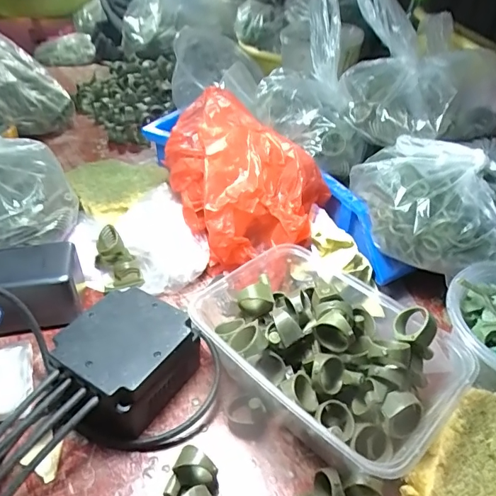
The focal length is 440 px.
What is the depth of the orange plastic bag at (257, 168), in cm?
39.3
